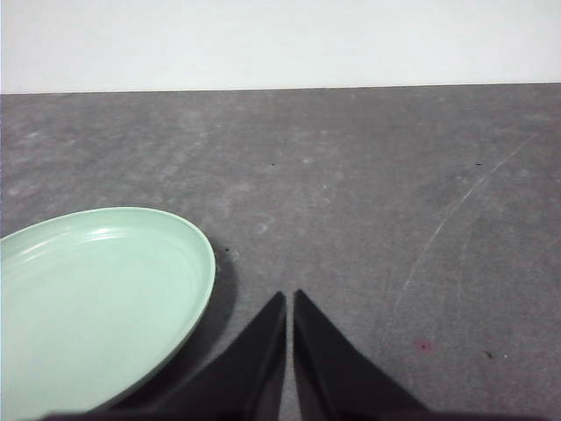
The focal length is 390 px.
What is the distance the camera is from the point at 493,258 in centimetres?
31.0

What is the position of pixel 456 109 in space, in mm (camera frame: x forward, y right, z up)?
(579, 246, 146)

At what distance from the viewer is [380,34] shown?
2.096 feet

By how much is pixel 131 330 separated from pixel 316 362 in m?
0.22

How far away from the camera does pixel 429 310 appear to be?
0.883 ft

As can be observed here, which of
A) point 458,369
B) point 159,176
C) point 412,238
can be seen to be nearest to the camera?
point 458,369

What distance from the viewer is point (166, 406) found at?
0.223ft

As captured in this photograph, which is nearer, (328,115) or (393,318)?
(393,318)

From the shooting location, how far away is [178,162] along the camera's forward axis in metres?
0.48

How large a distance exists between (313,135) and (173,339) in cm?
34.6

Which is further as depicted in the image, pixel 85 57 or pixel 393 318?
pixel 85 57

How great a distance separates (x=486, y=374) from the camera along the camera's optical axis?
0.748 ft

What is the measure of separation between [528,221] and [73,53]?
29.37 inches

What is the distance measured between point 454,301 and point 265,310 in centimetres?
21.1

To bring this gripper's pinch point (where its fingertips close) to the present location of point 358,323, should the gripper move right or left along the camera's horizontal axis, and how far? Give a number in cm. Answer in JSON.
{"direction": "right", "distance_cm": 4.7}

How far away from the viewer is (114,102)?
0.69 metres

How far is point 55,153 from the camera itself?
0.52 metres

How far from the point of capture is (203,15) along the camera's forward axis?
25.58 inches

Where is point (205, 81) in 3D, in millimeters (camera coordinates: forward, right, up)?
(708, -146, 229)

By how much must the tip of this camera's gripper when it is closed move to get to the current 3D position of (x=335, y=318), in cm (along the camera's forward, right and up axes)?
(14.4, 3.1, -4.5)

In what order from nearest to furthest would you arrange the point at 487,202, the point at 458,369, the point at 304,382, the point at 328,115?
the point at 304,382 < the point at 458,369 < the point at 487,202 < the point at 328,115

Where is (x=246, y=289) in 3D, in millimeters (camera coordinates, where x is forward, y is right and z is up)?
(295, -30, -60)

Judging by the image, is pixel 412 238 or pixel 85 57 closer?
pixel 412 238

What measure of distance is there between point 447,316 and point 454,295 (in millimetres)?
22

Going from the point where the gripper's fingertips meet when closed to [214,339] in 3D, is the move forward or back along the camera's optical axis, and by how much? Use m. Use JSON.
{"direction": "forward", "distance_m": 0.134}

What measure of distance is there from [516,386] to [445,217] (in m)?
0.17

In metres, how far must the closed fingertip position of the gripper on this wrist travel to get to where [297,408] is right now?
0.12
